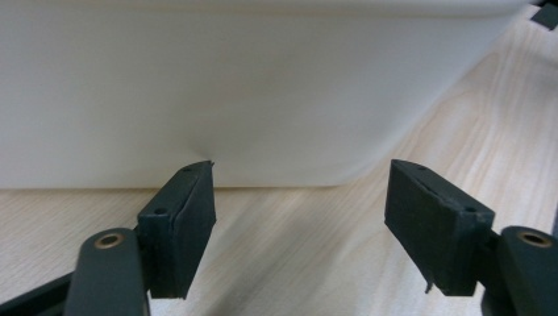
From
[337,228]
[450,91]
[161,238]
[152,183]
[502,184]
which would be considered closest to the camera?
[161,238]

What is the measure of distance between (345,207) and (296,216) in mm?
25

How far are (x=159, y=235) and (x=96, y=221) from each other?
0.060 metres

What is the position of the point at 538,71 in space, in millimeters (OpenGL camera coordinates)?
(212, 71, -232)

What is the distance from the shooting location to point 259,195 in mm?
135

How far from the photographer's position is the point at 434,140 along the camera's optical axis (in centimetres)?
17.2

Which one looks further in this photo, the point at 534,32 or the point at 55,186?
the point at 534,32

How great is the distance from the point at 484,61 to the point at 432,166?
0.425ft

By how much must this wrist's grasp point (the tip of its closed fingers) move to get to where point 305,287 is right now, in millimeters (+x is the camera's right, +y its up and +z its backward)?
(1, -45, -2)

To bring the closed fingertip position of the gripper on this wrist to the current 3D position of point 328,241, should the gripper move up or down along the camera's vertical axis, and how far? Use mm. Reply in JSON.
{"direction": "down", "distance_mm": 30}

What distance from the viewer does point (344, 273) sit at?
0.121 metres

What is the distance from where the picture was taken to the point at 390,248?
13.1cm

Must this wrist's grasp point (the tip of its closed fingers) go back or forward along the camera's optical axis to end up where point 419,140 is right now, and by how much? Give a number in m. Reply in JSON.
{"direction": "forward", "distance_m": 0.057}

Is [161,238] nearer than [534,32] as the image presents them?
Yes

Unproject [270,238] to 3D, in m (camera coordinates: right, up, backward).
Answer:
(-0.004, -0.035, -0.124)

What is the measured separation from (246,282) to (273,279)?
1.1 cm

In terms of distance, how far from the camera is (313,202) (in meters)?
0.138

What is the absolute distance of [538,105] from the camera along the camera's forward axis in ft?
0.667

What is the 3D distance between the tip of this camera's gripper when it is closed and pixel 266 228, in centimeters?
3.1

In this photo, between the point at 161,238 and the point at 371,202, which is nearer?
the point at 161,238

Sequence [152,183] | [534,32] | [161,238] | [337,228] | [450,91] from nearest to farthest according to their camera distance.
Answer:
[161,238] → [152,183] → [337,228] → [450,91] → [534,32]

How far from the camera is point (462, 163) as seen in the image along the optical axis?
0.544ft

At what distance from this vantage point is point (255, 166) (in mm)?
105

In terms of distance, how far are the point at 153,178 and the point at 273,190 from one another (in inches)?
2.20

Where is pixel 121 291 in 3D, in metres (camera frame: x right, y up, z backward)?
(-0.028, -0.024, -0.051)

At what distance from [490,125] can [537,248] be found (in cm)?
15.7

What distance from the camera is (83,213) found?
0.387ft
